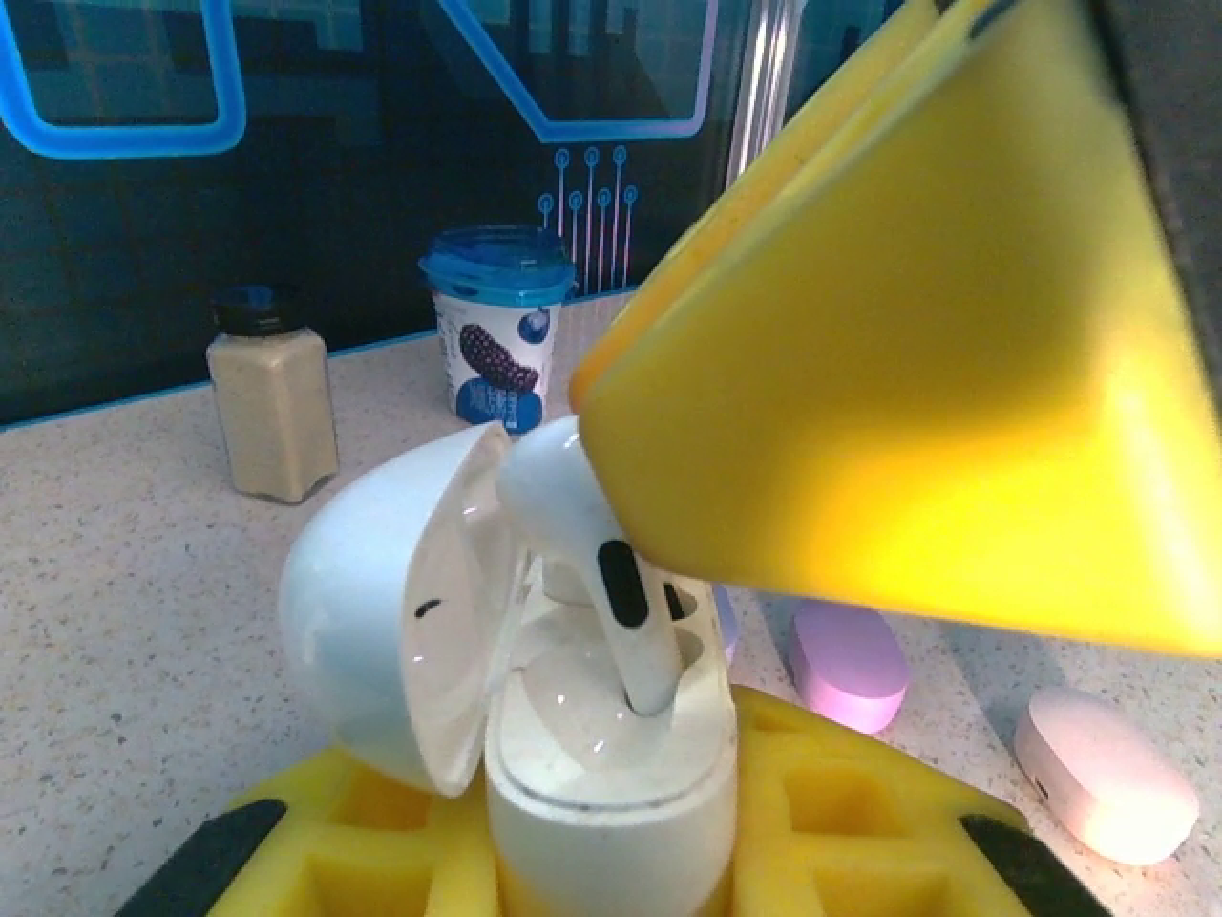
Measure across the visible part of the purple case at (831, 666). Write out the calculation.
Real size ≈ 4.5 cm
Edges: (789, 662), (908, 674)
Size in the image = √((908 − 789)² + (674 − 662)²) = 120 px
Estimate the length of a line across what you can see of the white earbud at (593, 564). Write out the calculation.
Real size ≈ 2.6 cm
Edges: (525, 437), (669, 704)
Size in the image = √((669 − 525)² + (704 − 437)²) = 303 px
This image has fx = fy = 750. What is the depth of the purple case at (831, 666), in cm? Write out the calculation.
Distance from the camera = focal length × real size / size in the image = 750 × 4.5 / 120 = 28.1 cm
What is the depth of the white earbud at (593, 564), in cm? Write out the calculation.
Distance from the camera = focal length × real size / size in the image = 750 × 2.6 / 303 = 6.4 cm
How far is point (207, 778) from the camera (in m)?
0.248
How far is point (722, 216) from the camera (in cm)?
7.9
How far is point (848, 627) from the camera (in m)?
0.300
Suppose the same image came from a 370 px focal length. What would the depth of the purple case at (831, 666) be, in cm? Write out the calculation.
Distance from the camera = focal length × real size / size in the image = 370 × 4.5 / 120 = 13.9 cm
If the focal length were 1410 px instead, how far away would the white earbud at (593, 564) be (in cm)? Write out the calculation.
Distance from the camera = focal length × real size / size in the image = 1410 × 2.6 / 303 = 12.1 cm
